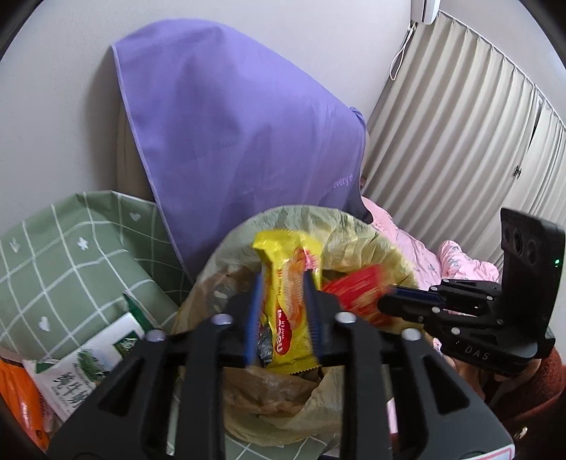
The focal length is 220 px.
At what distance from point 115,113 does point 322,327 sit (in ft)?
0.944

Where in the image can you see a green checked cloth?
(63, 255)

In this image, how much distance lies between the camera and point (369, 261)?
0.226 m

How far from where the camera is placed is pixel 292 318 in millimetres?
160

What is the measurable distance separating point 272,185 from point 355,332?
245mm

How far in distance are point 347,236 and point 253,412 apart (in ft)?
0.633

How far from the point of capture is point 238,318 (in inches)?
3.43

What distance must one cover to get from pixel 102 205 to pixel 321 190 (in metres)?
0.463

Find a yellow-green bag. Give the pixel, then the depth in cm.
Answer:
(357, 233), 23.6 cm

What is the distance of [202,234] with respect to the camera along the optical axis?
9.12 inches

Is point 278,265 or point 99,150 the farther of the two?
point 99,150

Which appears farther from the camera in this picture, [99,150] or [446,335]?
[99,150]

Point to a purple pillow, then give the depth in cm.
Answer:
(241, 134), 21.7 cm

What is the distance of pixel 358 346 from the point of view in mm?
63

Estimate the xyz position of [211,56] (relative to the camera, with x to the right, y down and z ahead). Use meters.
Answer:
(-0.075, -0.186, 0.176)

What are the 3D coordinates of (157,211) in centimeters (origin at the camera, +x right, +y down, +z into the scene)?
(-13.4, -1.7, 21.2)

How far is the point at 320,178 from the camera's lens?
473 millimetres

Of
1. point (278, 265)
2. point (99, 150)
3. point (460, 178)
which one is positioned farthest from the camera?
point (460, 178)

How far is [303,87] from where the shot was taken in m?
0.315

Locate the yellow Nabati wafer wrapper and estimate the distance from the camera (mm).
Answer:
(288, 300), 161 mm

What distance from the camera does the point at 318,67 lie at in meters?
0.493
